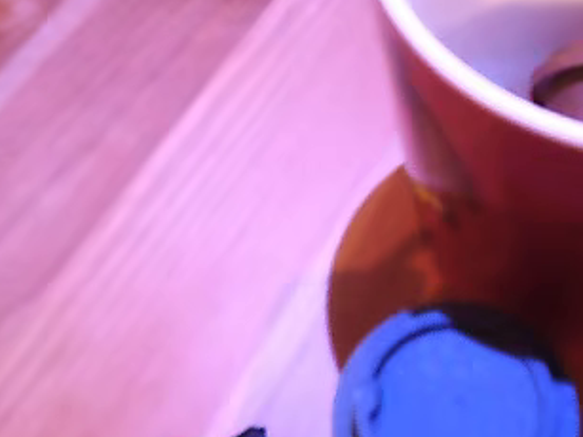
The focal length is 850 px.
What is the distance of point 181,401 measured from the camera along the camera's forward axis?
0.553ft

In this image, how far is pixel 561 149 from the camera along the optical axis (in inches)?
3.81

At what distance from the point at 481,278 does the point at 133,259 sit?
0.249 ft

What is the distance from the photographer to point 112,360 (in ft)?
0.574

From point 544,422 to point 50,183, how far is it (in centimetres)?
12.5

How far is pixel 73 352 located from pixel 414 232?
0.239ft

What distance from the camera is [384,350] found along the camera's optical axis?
12.6cm

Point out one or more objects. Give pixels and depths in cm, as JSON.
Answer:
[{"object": "capsule", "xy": [454, 420], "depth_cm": 12.0}]

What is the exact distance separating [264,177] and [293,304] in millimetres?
32

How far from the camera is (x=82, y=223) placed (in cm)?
19.3

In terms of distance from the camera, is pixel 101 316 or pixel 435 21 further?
pixel 101 316

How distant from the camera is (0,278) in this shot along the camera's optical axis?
7.41 inches

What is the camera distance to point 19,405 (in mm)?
173

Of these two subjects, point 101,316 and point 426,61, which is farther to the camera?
point 101,316

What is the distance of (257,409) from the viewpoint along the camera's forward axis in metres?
0.165

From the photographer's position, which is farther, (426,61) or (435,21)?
(435,21)

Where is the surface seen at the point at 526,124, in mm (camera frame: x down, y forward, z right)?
(-11, 97, 27)

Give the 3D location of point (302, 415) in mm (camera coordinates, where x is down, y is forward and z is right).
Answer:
(38, 163, 2)
